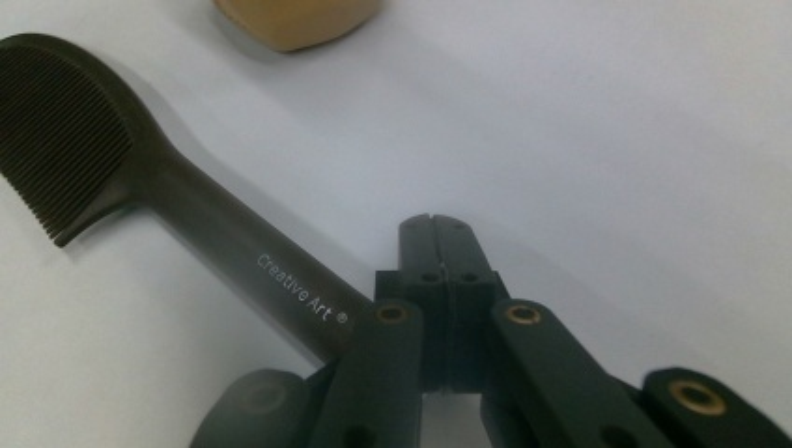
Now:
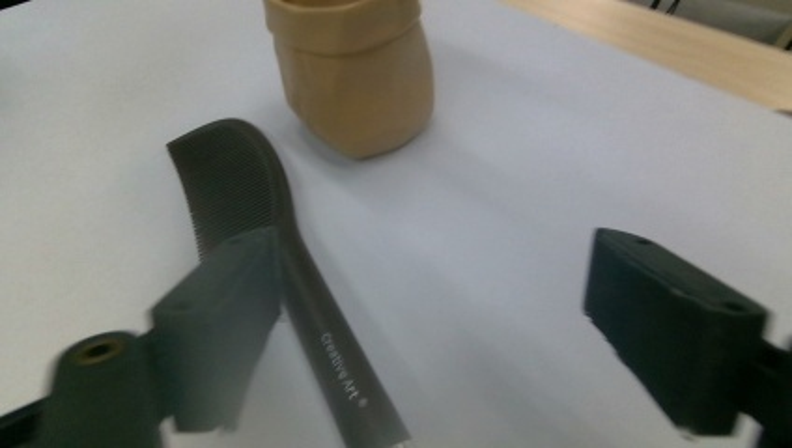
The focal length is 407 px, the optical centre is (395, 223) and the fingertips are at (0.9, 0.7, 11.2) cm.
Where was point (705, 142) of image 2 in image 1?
[743, 35]
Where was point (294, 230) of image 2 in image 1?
[172, 153]
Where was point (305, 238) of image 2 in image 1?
[191, 159]
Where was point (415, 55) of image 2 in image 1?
out of view
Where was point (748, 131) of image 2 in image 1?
out of view
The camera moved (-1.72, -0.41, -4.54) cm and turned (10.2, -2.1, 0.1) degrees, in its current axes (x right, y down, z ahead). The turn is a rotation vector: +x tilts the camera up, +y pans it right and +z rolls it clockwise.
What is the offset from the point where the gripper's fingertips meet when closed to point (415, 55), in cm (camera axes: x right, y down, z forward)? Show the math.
In image 1: out of view, so can't triangulate
Estimated depth ≈ 18.7 cm
Right of the camera = (x - centre x) × depth / focal length = (415 - 395) × 18.7 / 407 = 0.9 cm
Down from the camera = (y - centre y) × depth / focal length = (55 - 223) × 18.7 / 407 = -7.7 cm
From the fingertips = (right, down, depth) - fingertips = (0.9, -7.7, 18.7) - (0.9, 0.7, 11.2) = (0.0, -8.4, 7.5) cm
Between the fingers? no
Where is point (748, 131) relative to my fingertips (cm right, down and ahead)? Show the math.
In image 1: out of view, so can't triangulate
Estimated depth ≈ 20.4 cm
Right of the camera ≈ 17.9 cm
Down from the camera ≈ -4.6 cm
From the fingertips = (right, down, depth) - fingertips = (17.9, -4.6, 20.4) - (0.9, 0.7, 11.2) = (17.0, -5.3, 9.2) cm
Between the fingers? no
